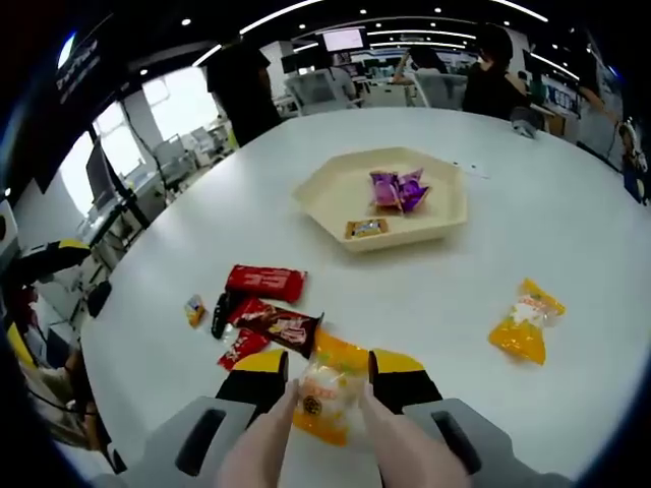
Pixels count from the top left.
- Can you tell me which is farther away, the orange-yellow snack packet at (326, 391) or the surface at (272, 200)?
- the surface at (272, 200)
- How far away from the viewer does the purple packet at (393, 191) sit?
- approx. 23.4 centimeters
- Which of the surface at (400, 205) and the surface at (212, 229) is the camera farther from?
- the surface at (212, 229)
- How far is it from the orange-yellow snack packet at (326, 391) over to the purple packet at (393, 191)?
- approx. 21.1 centimeters
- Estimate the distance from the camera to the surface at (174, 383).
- approx. 13.9 centimeters
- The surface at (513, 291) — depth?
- approx. 13.6 centimeters
